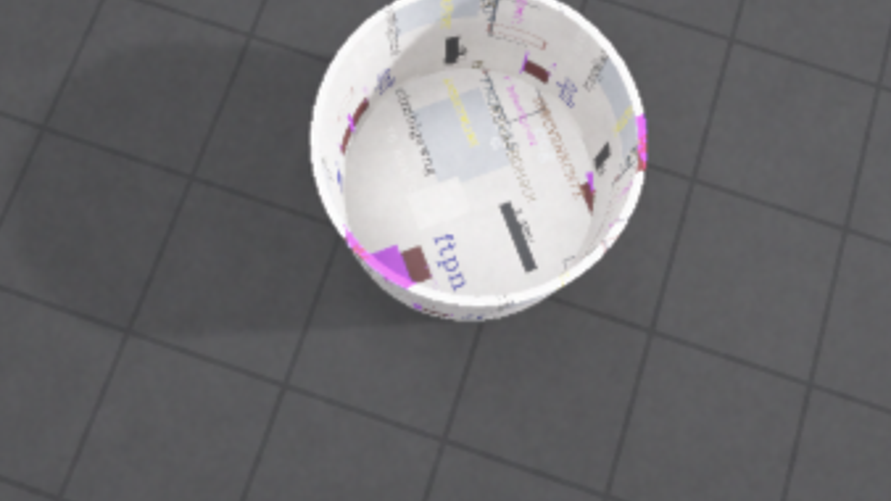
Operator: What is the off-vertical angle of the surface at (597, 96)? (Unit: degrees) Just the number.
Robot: 0
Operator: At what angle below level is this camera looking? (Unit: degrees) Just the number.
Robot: 82
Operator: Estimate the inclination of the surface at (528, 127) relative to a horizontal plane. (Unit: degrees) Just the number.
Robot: 0
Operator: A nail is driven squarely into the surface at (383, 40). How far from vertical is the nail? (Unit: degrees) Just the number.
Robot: 90
